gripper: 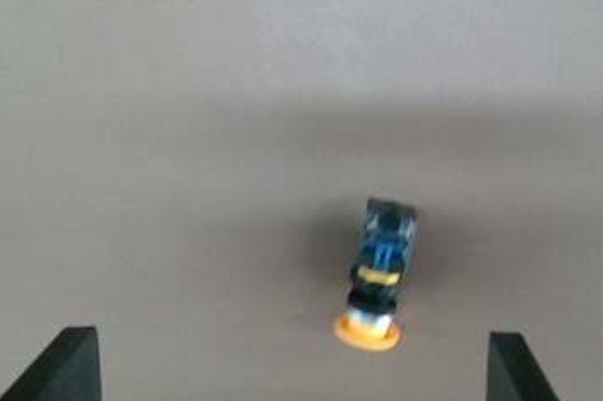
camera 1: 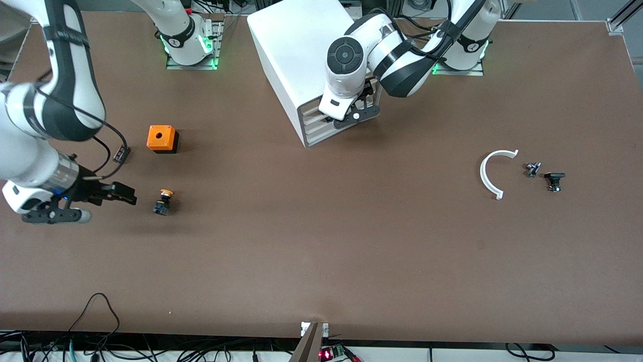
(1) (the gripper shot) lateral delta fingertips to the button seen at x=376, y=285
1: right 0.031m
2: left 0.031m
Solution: 1
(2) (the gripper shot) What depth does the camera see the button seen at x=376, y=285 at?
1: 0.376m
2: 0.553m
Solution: 1
